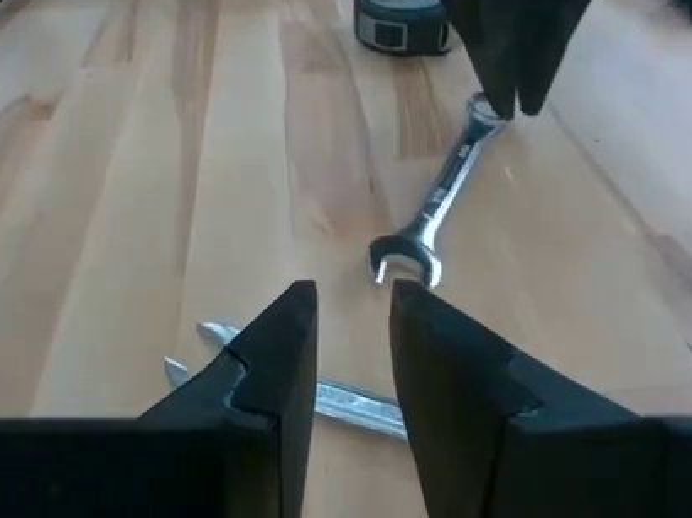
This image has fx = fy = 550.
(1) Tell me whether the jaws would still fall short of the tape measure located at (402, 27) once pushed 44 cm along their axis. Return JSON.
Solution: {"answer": false}
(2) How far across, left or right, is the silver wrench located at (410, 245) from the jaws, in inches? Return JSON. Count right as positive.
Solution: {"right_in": 1.0}
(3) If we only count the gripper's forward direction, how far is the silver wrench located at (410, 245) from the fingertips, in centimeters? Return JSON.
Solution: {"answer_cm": 10.2}
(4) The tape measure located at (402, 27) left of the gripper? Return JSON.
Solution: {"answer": false}
